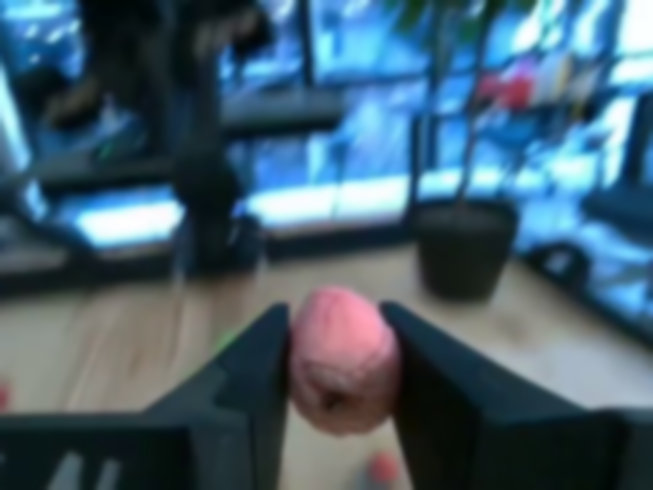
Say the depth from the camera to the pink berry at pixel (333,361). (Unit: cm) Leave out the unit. 8
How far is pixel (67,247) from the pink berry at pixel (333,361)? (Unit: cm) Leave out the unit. 59
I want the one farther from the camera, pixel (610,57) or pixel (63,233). pixel (610,57)
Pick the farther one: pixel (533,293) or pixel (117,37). pixel (533,293)
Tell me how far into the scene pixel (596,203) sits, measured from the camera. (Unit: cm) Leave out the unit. 199
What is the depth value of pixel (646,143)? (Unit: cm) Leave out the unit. 225
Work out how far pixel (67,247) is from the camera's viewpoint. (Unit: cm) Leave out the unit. 56
